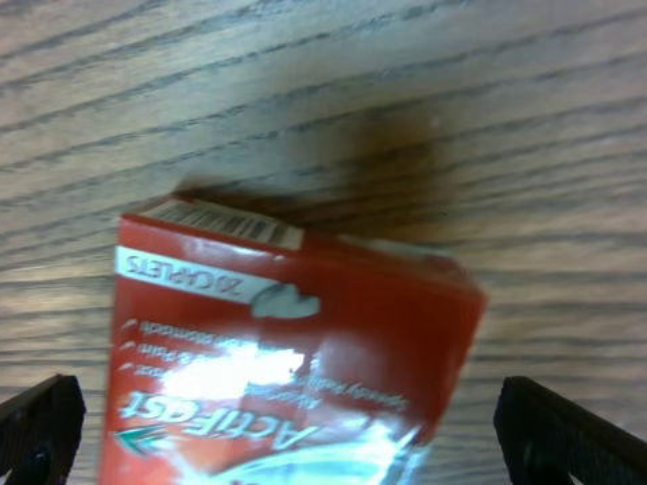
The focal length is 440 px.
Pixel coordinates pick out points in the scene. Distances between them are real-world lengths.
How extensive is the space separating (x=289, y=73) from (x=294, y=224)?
35 millimetres

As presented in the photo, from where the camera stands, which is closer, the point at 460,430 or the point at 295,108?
the point at 295,108

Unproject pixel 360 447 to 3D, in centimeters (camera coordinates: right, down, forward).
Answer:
(0.7, 4.1, 8.8)

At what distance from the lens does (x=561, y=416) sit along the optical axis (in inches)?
3.02

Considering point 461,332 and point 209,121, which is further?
point 209,121

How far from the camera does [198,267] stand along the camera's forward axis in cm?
7.7

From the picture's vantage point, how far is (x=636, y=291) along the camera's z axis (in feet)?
0.368

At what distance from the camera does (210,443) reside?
88 mm

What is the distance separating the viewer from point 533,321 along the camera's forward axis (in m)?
0.115

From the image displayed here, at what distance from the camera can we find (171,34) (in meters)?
0.095

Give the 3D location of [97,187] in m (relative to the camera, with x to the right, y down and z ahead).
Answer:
(-0.057, -0.014, 0.106)

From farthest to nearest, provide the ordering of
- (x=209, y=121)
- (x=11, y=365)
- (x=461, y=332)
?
(x=11, y=365)
(x=209, y=121)
(x=461, y=332)

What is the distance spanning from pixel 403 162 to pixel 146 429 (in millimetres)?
81

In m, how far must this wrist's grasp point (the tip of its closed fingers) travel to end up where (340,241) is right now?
0.038

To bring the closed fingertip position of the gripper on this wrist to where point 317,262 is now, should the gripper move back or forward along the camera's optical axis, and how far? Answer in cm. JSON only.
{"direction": "back", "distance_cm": 1.7}

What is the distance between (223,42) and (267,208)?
0.128ft

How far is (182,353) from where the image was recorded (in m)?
0.082

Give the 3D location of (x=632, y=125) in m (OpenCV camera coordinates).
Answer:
(0.067, -0.025, 0.100)

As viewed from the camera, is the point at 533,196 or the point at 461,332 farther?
the point at 533,196

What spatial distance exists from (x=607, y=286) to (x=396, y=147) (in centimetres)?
6.2

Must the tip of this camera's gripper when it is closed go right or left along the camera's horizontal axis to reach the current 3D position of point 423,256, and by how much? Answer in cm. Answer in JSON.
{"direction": "right", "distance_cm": 3.2}

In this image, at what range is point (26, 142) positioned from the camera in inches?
4.05

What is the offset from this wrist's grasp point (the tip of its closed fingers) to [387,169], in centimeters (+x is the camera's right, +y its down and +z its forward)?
(2.4, -5.2, 0.9)

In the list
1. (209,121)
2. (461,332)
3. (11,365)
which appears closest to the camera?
(461,332)

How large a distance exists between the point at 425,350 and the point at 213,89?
2.85 inches

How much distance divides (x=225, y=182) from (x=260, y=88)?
2.4cm

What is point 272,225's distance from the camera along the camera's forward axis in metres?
0.097
